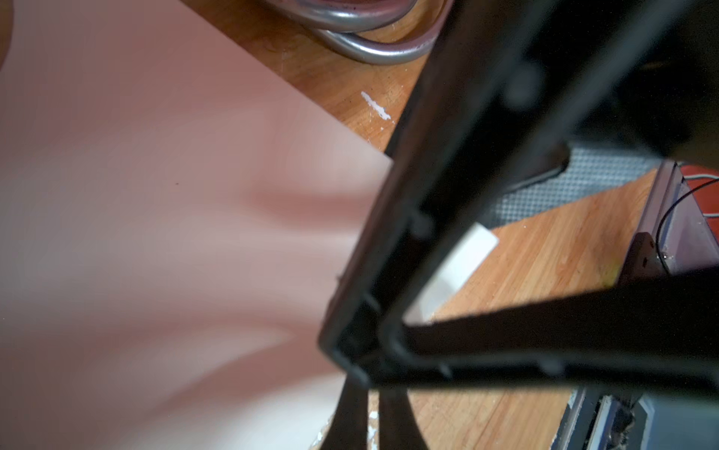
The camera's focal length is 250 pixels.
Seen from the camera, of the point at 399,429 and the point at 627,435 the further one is the point at 627,435.
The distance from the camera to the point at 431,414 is 170 millimetres.
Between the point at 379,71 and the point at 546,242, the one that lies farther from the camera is the point at 546,242.
